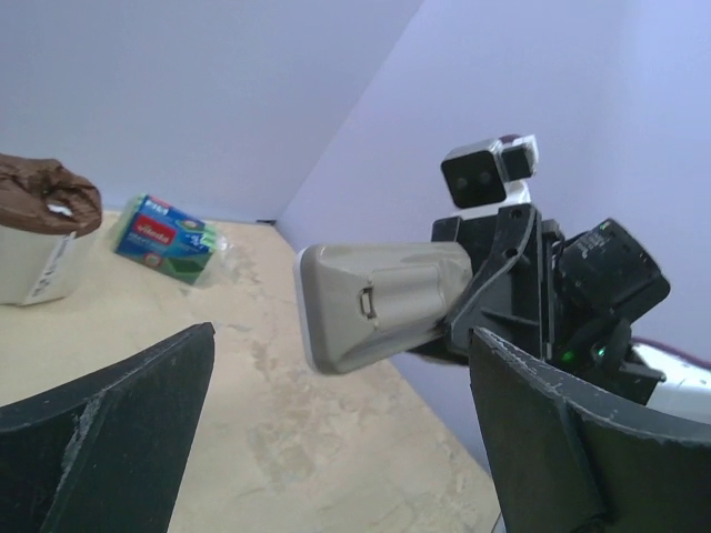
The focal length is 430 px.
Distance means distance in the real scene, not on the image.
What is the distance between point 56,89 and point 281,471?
1.752ft

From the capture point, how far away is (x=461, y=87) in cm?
80.7

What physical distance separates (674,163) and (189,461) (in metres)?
0.751

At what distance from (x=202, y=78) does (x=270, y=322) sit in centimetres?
38.6

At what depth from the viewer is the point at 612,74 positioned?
675 millimetres

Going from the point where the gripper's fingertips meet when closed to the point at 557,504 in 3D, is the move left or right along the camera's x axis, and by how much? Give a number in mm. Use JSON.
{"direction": "right", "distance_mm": 46}

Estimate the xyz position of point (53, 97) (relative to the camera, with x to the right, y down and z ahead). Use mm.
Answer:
(-382, -214, 530)

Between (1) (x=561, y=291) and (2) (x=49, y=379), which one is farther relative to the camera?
(2) (x=49, y=379)

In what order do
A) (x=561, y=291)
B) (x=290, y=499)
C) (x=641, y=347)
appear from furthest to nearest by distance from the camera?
(x=290, y=499), (x=641, y=347), (x=561, y=291)

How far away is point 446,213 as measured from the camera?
82.2cm

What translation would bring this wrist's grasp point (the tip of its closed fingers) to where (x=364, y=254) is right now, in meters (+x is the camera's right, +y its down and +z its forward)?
(0.009, -0.030, 0.023)

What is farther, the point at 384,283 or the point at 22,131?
the point at 22,131

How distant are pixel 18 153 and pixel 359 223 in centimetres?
57.4

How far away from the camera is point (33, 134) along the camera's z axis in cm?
54.3

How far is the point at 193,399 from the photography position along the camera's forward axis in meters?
0.131

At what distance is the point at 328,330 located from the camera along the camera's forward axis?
152 mm

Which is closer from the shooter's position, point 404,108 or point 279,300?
point 279,300

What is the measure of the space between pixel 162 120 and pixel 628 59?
2.367 feet

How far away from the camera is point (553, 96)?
72.1 cm

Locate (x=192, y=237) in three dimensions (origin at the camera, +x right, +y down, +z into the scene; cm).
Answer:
(-23.7, -4.6, 60.2)

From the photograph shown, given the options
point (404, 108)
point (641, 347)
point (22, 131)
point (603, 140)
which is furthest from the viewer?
point (404, 108)

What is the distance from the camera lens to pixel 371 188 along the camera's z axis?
2.977 ft

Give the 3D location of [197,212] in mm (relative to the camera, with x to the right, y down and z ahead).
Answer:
(-319, -111, 832)

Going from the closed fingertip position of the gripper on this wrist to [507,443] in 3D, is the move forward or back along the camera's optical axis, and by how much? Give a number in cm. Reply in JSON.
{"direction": "back", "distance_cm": 3.9}

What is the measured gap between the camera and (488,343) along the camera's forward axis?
0.428 ft

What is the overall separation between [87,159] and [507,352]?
0.678m

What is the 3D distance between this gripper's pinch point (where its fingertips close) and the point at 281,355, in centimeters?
52.1
